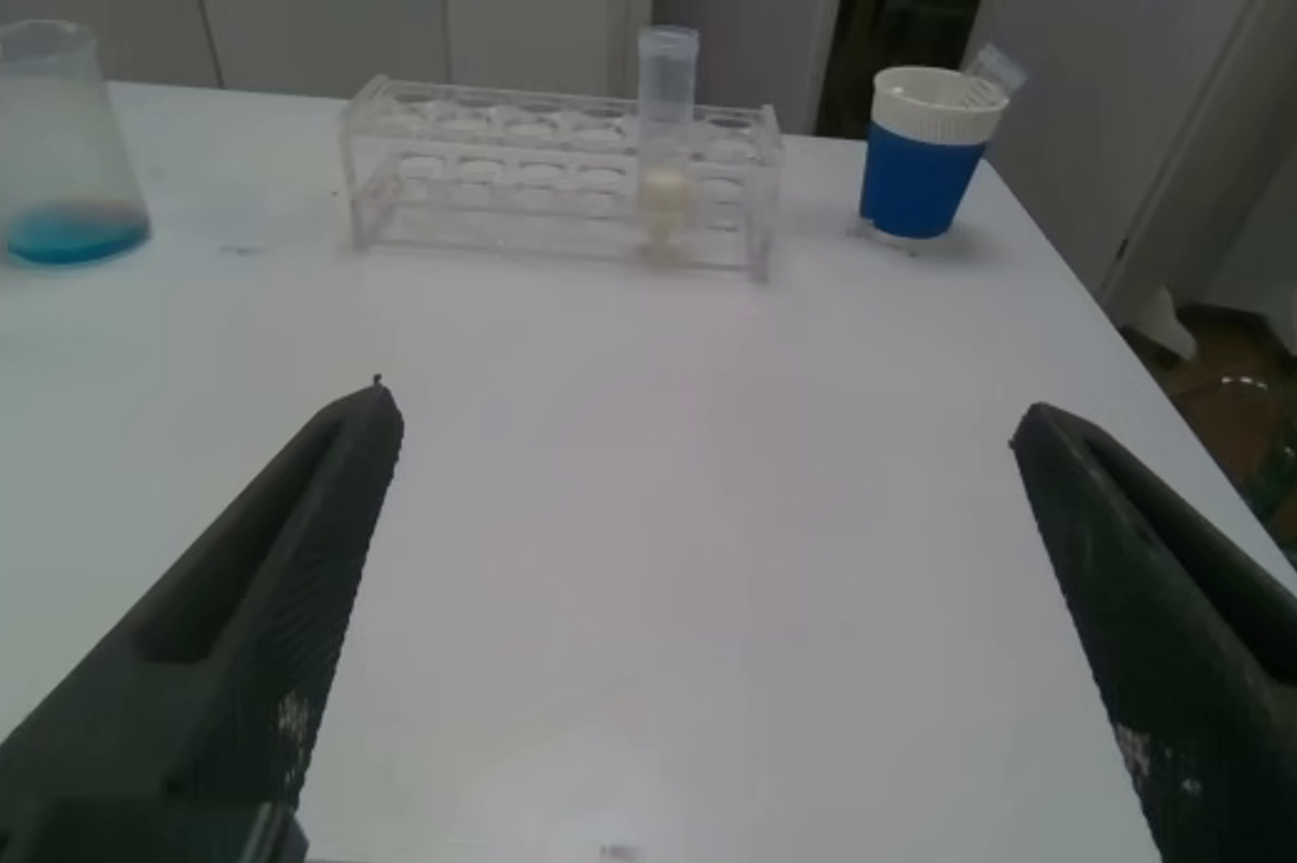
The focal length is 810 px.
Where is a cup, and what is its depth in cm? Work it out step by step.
Position in the image: (936, 103)
Endpoints: (923, 238), (944, 70)
Apparent span = √((944 − 923)² + (238 − 70)²) = 169 px
Actual span ≈ 10.1 cm
Distance from the camera = focal length × actual span ÷ apparent span = 810 × 10.1 ÷ 169 = 48.4 cm
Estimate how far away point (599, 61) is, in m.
1.060
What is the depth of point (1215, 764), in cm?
7.0
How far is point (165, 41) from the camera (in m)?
1.291
